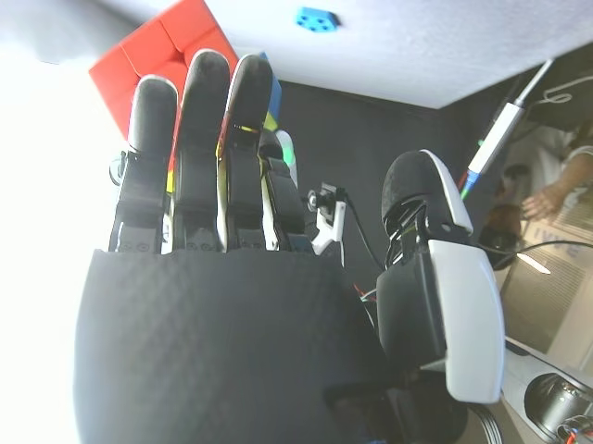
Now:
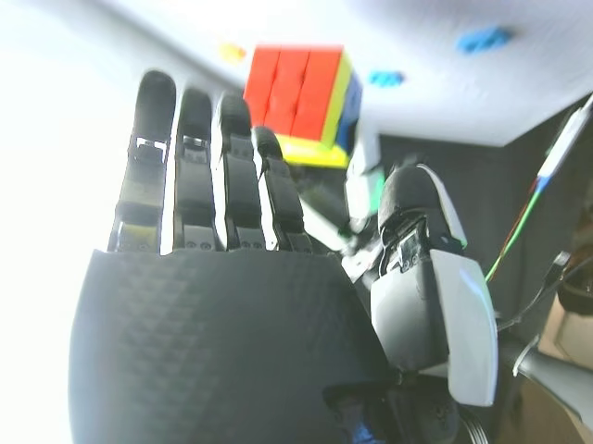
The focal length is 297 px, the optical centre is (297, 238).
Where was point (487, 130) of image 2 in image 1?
[426, 92]
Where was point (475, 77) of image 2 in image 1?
[424, 30]
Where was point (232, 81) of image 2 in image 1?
[120, 8]
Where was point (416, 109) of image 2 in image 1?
[353, 62]
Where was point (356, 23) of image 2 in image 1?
out of view
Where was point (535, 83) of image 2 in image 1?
[487, 46]
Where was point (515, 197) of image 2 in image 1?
[444, 159]
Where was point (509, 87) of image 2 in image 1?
[458, 47]
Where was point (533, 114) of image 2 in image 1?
[476, 79]
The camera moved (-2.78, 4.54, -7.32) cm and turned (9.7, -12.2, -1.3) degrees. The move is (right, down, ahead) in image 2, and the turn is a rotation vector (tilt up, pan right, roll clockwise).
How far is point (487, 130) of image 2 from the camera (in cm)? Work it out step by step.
Match in image 1: (426, 92)
Lens distortion: too large to triangulate
Estimated depth ≈ 65.5 cm
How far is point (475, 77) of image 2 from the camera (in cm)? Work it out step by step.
Match in image 1: (424, 30)
Lens distortion: too large to triangulate
Estimated depth ≈ 39.5 cm
